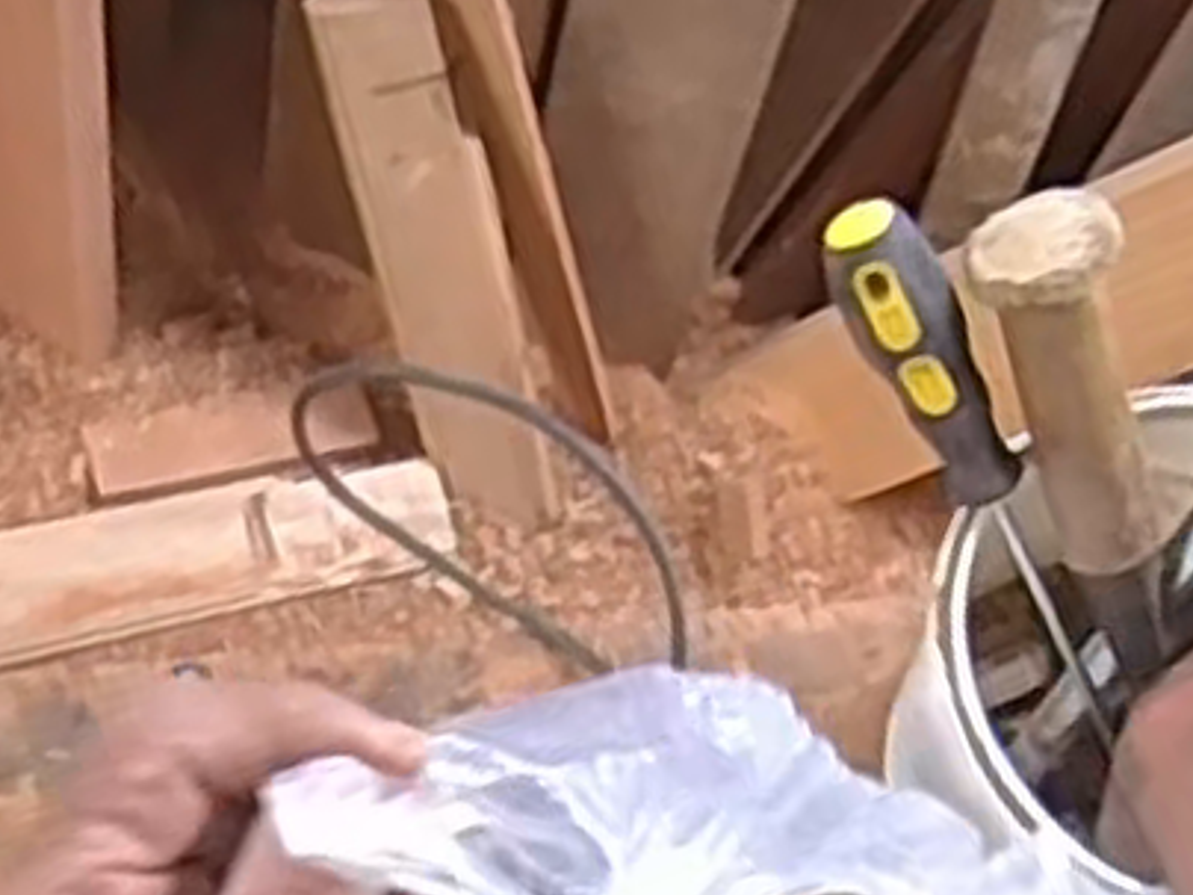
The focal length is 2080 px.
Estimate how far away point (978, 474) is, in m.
0.646
